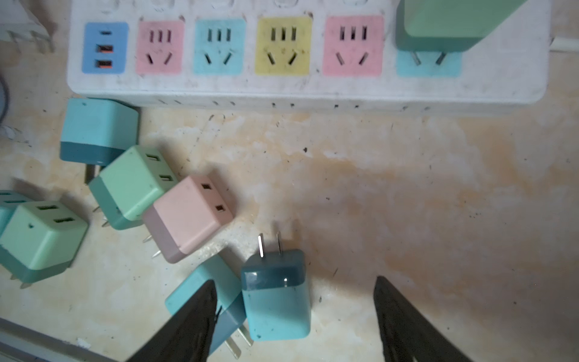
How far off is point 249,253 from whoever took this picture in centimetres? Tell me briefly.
The camera is 15.7 cm from point 249,253.
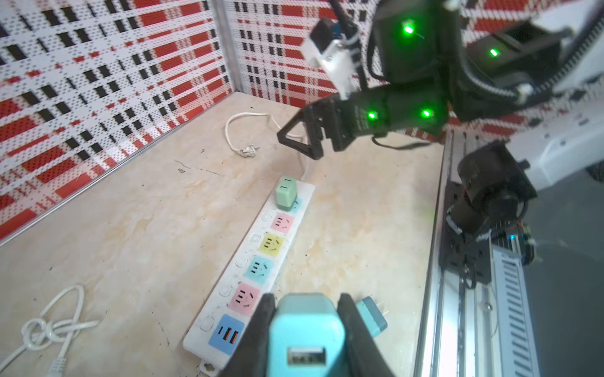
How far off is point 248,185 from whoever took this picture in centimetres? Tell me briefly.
The camera is 48.0 cm from point 248,185.
